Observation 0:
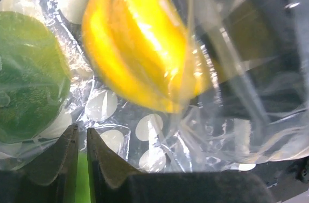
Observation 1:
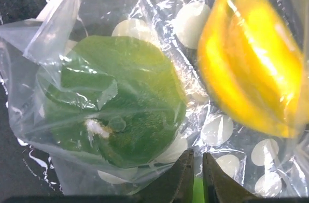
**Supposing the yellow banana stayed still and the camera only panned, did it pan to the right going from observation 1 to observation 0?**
yes

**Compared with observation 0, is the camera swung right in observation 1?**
no

